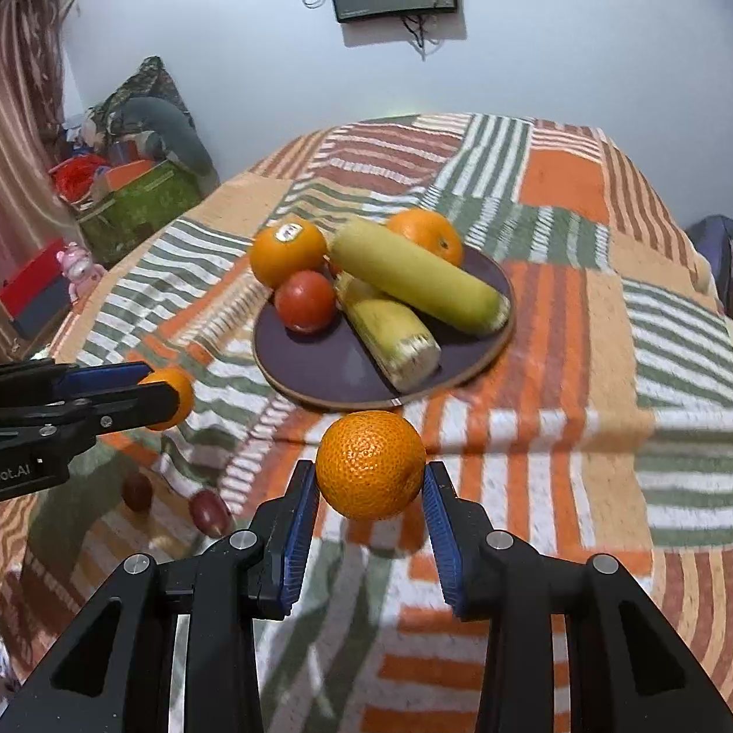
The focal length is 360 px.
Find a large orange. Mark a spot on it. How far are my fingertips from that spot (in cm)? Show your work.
Where the fingertips would meet: at (370, 485), depth ≈ 12.9 cm
Large orange: at (372, 455), depth ≈ 10.6 cm
Forward = object depth − fingertip depth = 10.6 − 12.9 = -2.3 cm
Right of the fingertips ≈ 0.1 cm
Down from the fingertips ≈ -1.6 cm
Distance = √(forward² + right² + down²) = √((-2.3)² + 0.1² + (-1.6)²) = 2.8 cm
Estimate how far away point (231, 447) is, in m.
0.20
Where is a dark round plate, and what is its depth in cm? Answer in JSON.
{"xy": [330, 371], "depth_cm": 23.4}
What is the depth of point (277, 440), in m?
0.20
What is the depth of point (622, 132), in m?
0.77
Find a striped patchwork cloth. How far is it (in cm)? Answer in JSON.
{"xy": [615, 431], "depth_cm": 14.7}
